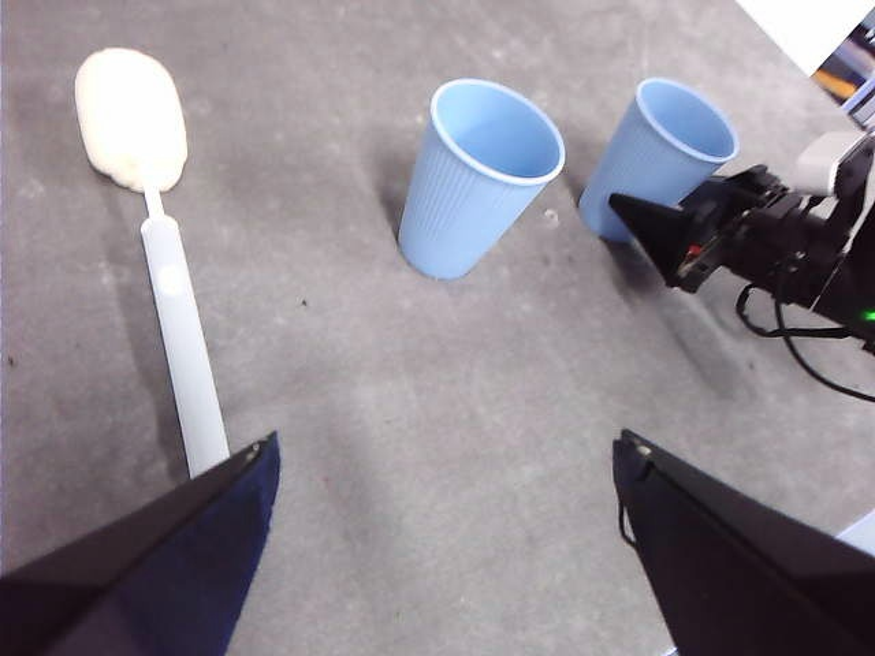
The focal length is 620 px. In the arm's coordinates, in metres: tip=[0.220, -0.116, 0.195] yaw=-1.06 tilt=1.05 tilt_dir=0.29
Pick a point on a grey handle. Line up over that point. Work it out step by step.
Grey handle: at (185, 349)
Where the gripper would land: (301, 637)
Offset right in the picture ~ -0.077 m
Offset up in the picture ~ 0.119 m
Picture right, in the arm's axes = (cos(yaw), sin(yaw)) = (cos(-1.06), sin(-1.06)) = (0.489, -0.872)
Picture up, in the arm's axes = (-sin(yaw), cos(yaw)) = (0.872, 0.489)
Move = offset right * picture right + offset up * picture up = -0.077 * (0.489, -0.872) + 0.119 * (0.872, 0.489) = (0.066, 0.125) m
New position = tip + move = (0.220, -0.116) + (0.066, 0.125) = (0.286, 0.009) m
Distance to move = sqrt(0.066**2 + 0.125**2) = 0.141 m
Already lined up (within 0.02 m)? 0.141 >= 0.02, so no
